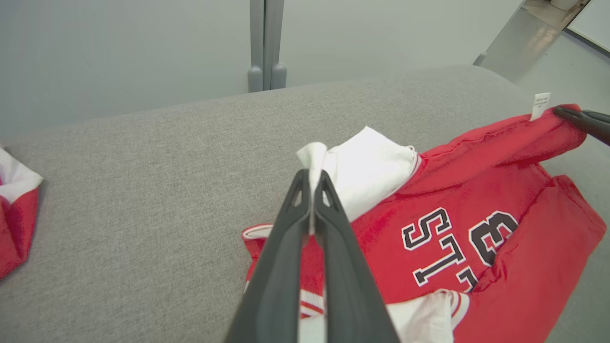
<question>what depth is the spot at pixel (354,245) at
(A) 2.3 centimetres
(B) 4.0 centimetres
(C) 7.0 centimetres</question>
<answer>(C) 7.0 centimetres</answer>
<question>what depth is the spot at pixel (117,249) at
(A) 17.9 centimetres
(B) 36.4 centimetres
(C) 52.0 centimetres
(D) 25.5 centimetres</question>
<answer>(A) 17.9 centimetres</answer>
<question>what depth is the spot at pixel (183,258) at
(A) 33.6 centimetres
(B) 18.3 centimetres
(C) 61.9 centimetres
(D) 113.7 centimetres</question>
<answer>(B) 18.3 centimetres</answer>
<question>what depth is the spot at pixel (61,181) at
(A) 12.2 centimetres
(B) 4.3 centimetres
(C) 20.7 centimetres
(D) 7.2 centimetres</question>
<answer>(C) 20.7 centimetres</answer>
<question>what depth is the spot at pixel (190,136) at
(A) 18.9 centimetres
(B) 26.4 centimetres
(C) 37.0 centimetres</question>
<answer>(B) 26.4 centimetres</answer>
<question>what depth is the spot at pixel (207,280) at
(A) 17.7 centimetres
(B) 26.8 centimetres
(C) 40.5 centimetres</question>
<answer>(A) 17.7 centimetres</answer>
